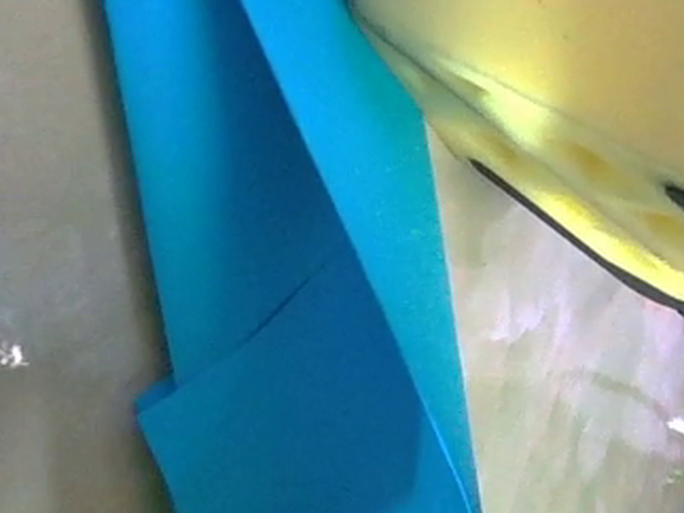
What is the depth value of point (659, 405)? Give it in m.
0.253 meters
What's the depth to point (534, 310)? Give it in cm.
14.9 centimeters
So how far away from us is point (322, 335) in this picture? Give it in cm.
8.4 centimeters
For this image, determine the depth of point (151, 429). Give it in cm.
7.3 centimeters
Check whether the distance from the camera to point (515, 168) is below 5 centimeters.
No
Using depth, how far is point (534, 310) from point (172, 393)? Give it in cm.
8.9 centimeters
